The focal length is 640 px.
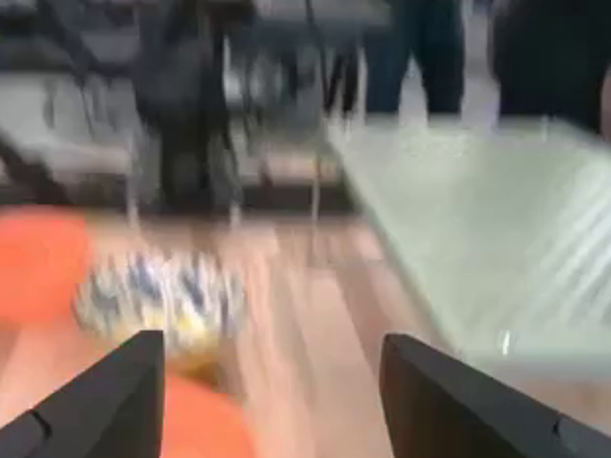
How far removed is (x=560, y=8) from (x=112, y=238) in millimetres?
978

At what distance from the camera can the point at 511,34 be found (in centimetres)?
132.0

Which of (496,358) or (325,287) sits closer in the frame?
(496,358)

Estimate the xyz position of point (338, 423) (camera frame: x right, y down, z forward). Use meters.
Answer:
(0.021, 0.128, 0.421)

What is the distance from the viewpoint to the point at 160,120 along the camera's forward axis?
62.8cm

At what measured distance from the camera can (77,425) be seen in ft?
0.221

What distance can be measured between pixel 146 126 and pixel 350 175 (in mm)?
275

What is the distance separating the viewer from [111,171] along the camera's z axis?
0.717 m

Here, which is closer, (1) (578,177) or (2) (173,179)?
(1) (578,177)

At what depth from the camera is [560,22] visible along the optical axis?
48.66 inches

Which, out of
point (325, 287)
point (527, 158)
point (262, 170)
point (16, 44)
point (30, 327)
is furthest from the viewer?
point (262, 170)

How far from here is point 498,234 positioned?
0.384 meters

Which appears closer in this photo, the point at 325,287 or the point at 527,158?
the point at 527,158

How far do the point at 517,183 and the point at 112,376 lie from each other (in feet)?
1.375

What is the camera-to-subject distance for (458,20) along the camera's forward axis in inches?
70.44

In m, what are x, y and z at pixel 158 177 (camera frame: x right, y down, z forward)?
(-0.157, -0.054, 0.664)

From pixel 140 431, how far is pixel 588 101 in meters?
1.333

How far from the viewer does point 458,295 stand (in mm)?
317

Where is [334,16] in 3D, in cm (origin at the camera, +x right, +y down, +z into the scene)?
(4.8, -38.0, 117.1)

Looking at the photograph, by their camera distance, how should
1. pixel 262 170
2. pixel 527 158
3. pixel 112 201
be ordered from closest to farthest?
pixel 527 158, pixel 112 201, pixel 262 170

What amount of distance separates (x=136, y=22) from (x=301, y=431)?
295 millimetres

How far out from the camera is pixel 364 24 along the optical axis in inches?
46.00

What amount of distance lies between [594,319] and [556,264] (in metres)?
0.052
